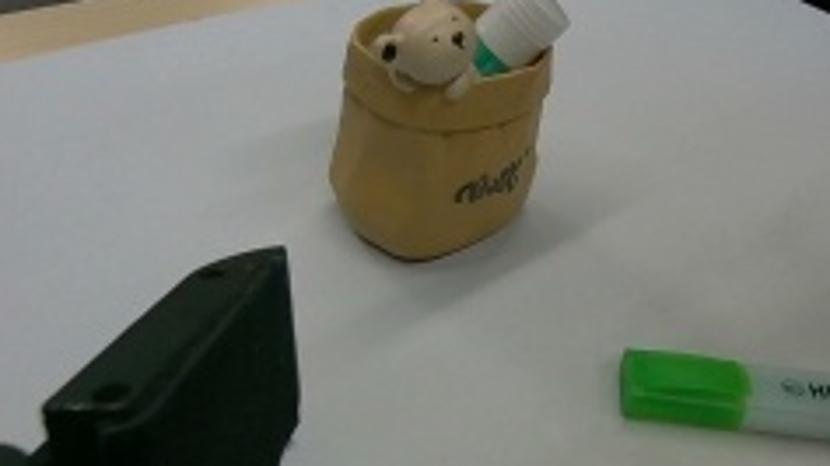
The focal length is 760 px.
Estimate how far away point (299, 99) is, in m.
0.381
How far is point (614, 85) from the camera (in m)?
0.438
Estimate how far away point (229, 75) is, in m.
0.389
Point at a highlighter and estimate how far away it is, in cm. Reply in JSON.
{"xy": [698, 390], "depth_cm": 25.1}
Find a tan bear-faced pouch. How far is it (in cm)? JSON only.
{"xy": [436, 155], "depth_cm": 26.9}
